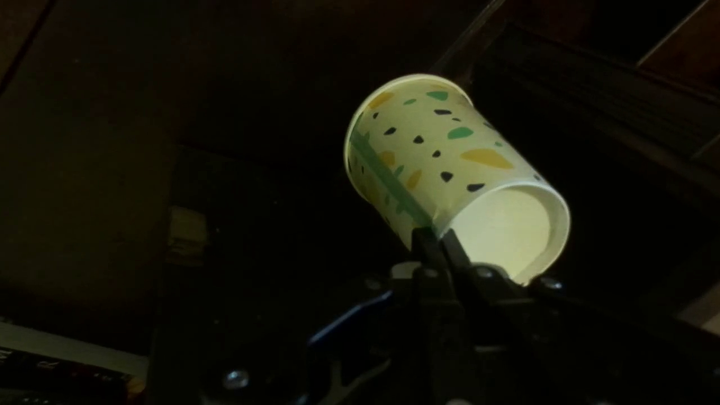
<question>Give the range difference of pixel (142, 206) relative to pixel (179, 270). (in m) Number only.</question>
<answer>0.131</answer>
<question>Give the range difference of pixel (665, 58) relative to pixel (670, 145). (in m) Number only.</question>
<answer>0.033</answer>
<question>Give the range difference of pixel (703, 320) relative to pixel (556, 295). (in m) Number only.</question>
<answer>0.047</answer>
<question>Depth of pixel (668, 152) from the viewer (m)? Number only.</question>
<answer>0.204</answer>
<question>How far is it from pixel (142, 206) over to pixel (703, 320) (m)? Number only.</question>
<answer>0.358</answer>
